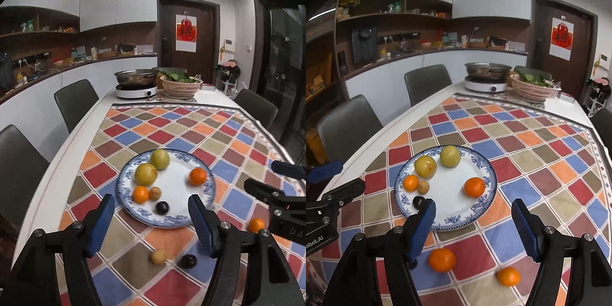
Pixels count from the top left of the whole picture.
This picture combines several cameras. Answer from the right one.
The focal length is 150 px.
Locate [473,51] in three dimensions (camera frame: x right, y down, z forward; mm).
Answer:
(158, -1337, 1569)

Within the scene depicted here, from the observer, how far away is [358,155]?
395mm

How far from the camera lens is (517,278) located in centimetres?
13.4

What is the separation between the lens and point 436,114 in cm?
54.4

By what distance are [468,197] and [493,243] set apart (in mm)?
101

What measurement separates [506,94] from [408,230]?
0.790m

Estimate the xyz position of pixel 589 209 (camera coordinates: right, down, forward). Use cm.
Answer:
(29.5, 12.5, 21.1)

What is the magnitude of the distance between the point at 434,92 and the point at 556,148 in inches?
31.79

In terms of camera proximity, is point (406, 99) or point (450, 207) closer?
point (450, 207)

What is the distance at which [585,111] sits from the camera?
1.428 m

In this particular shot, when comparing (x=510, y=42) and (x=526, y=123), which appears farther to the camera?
(x=510, y=42)

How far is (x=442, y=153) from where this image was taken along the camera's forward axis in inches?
12.59

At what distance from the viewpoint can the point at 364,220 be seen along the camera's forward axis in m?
0.235

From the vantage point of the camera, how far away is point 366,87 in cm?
77.1

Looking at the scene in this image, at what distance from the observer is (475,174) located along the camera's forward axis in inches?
12.23

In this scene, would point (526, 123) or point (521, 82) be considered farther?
point (521, 82)

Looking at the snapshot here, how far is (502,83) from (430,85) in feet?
1.537
